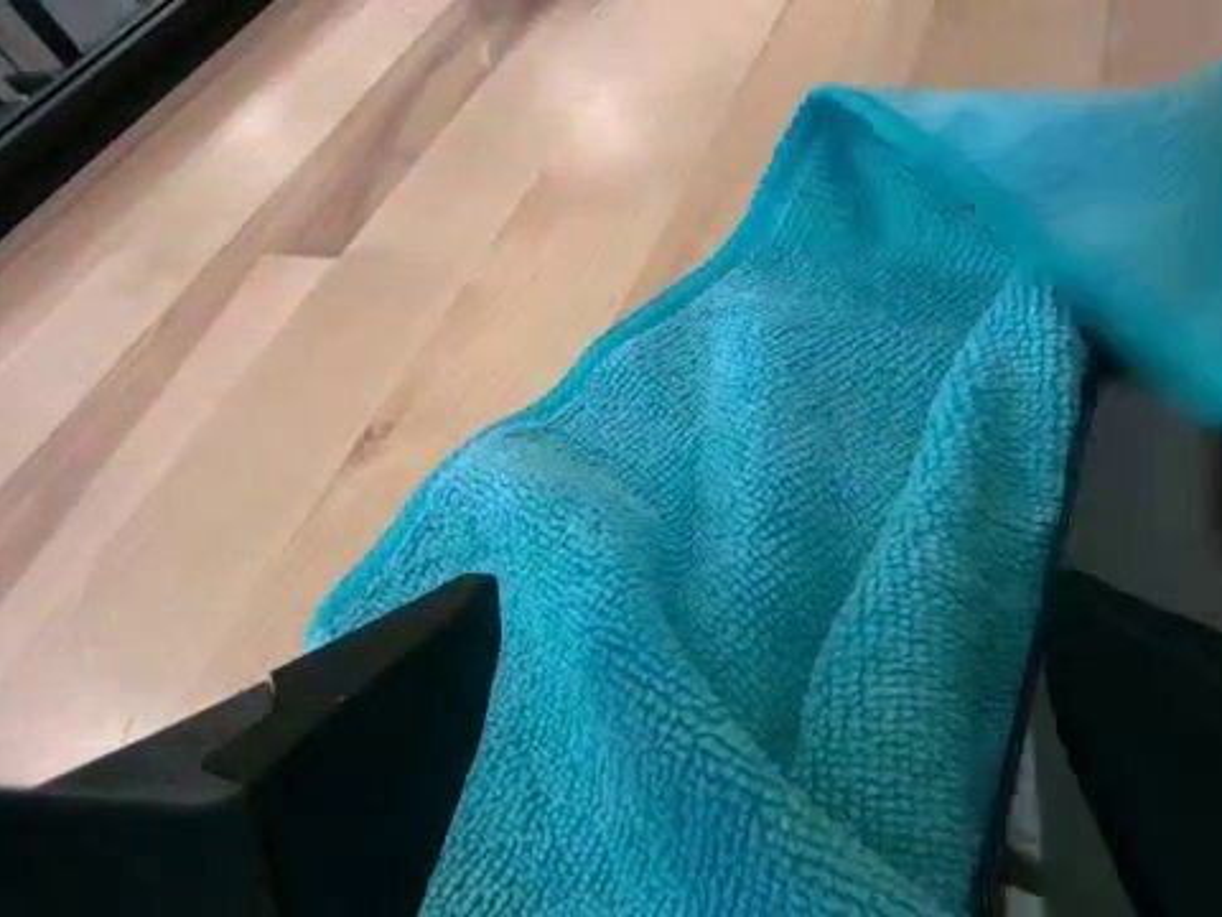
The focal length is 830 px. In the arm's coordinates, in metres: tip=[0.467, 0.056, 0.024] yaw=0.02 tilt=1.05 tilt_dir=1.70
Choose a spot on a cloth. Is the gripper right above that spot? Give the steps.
Cloth: at (754, 518)
Where the gripper would land: (784, 654)
Error right in the image ≈ -0.003 m
Error up in the image ≈ 0.023 m
Image right, in the arm's axes = (cos(yaw), sin(yaw)) = (cos(0.02), sin(0.02)) = (1.000, 0.020)
Image up, in the arm's axes = (-sin(yaw), cos(yaw)) = (-0.020, 1.000)
Move = error right * image right + error up * image up = -0.003 * (1.000, 0.020) + 0.023 * (-0.020, 1.000) = (-0.003, 0.023) m
Goal = tip + move = (0.467, 0.056) + (-0.003, 0.023) = (0.464, 0.079) m
Length of the move = sqrt((-0.003)^2 + 0.023^2) = 0.023 m
Lined up (within 0.02 m)? 0.023 >= 0.02, so no
